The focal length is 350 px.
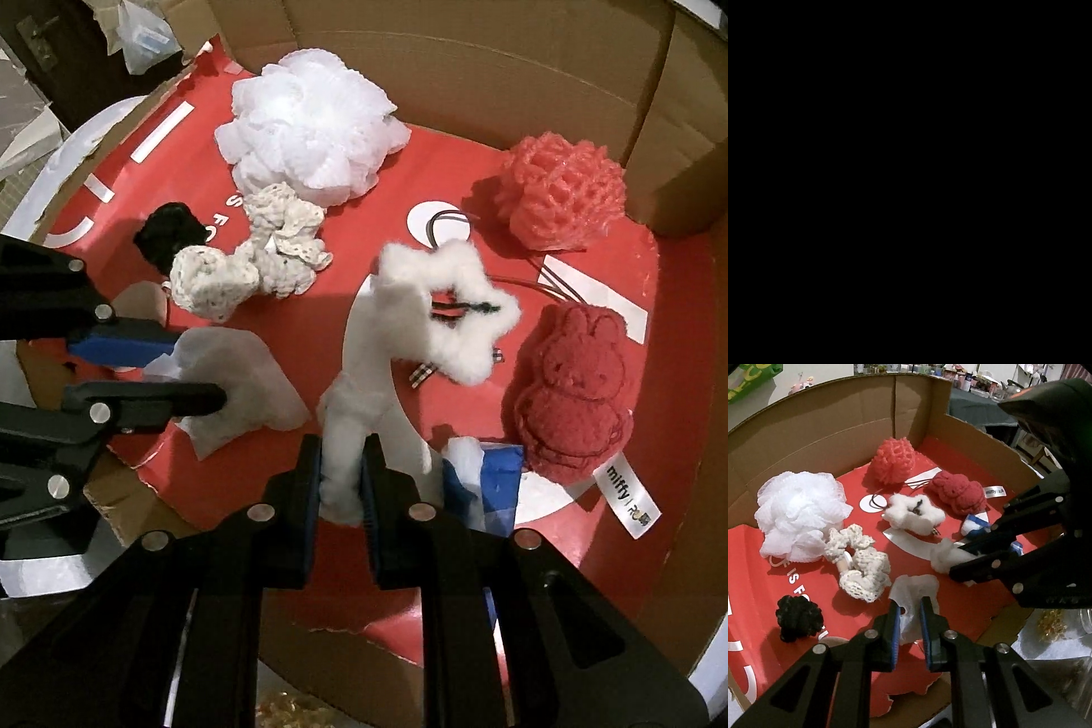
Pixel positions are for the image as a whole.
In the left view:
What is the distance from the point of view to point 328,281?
0.506 feet

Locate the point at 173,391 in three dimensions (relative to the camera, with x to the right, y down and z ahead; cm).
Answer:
(-6.3, 1.0, 10.3)

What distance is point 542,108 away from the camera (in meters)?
0.127

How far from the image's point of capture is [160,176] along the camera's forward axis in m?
0.173

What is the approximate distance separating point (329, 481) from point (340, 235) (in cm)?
11.5

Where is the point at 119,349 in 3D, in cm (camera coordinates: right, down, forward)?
(-8.7, -0.5, 10.2)

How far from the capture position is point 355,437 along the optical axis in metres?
0.111

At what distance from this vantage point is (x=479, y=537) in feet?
0.244

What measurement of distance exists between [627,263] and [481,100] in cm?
12.0

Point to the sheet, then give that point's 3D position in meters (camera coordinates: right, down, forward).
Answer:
(249, 388), at (-0.043, 0.009, 0.125)

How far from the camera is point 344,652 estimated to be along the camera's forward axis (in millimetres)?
92

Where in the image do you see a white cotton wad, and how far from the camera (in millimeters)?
(339, 431), 113 millimeters

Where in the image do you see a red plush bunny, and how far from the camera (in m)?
(573, 392), 0.100 m

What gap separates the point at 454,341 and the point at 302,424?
0.067m

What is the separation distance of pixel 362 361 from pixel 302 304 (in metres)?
0.039

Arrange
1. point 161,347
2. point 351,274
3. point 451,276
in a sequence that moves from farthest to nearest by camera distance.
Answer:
point 351,274
point 451,276
point 161,347

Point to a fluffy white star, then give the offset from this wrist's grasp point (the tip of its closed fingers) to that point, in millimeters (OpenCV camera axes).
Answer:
(459,325), offset (45, -49, -1)

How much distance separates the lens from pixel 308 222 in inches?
5.15

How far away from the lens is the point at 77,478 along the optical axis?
0.070 metres

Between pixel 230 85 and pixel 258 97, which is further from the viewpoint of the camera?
pixel 230 85

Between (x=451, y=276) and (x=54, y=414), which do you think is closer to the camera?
(x=54, y=414)
